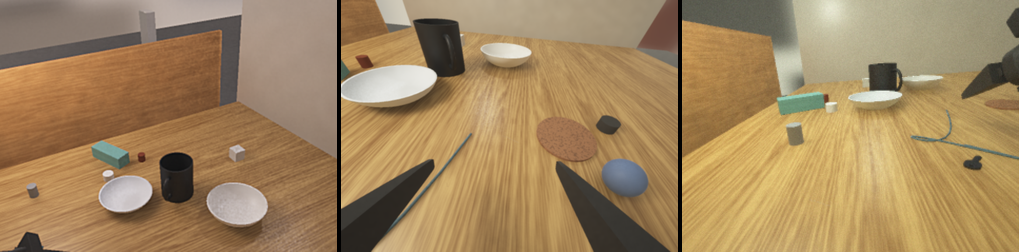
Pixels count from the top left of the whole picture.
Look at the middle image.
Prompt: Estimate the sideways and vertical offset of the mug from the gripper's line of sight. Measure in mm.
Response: 135 mm left, then 144 mm up

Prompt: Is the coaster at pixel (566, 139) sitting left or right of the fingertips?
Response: Right

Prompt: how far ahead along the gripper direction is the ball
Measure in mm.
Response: Around 12 mm

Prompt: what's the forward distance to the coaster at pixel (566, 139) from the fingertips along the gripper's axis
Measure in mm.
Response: Around 92 mm

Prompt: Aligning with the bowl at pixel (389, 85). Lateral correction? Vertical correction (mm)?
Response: 232 mm left, then 64 mm up

